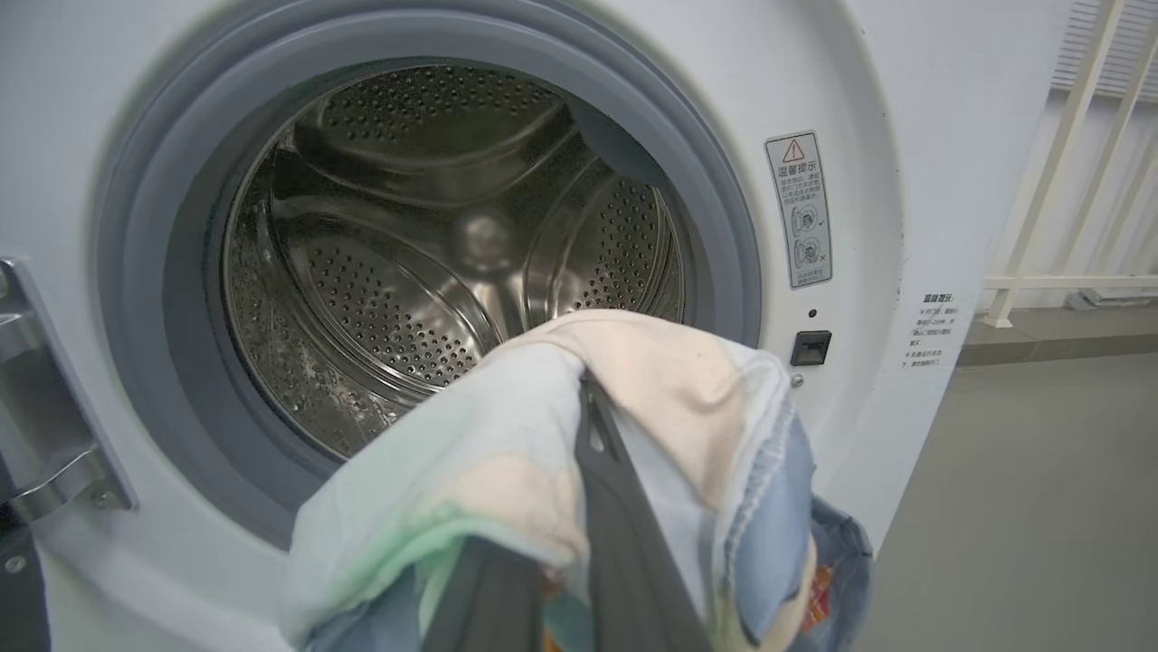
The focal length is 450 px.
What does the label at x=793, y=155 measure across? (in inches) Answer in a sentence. The true width of the label at x=793, y=155 is 1.0in.
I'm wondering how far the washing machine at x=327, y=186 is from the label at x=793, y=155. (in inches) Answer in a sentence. The direct distance between the label at x=793, y=155 and the washing machine at x=327, y=186 works out to 19.6in.
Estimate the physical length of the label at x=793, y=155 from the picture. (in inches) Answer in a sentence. Measured end to end, the label at x=793, y=155 is approximately 3.3in.
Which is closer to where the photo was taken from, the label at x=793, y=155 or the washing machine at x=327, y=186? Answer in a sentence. Of the label at x=793, y=155 and the washing machine at x=327, y=186, the lower depth value goes to the label.
